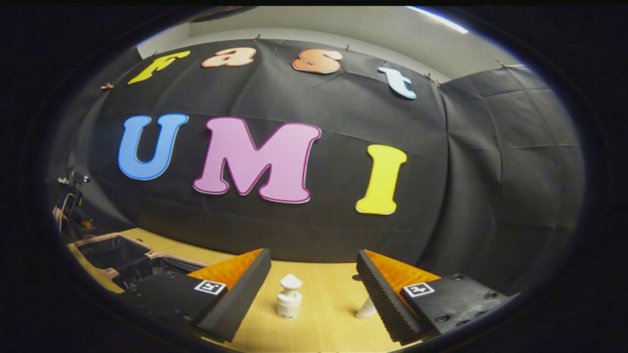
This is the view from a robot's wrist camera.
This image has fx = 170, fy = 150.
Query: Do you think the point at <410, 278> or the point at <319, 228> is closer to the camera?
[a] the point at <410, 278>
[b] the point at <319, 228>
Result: a
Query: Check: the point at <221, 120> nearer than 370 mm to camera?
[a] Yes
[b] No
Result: b
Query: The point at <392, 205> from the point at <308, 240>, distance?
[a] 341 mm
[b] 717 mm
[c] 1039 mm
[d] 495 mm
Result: a
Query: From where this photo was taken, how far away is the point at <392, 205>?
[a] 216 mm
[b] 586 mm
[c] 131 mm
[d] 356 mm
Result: b
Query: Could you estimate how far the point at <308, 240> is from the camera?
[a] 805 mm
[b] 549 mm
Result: b
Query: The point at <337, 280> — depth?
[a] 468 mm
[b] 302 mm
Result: a
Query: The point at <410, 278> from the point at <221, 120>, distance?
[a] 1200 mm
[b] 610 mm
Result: b
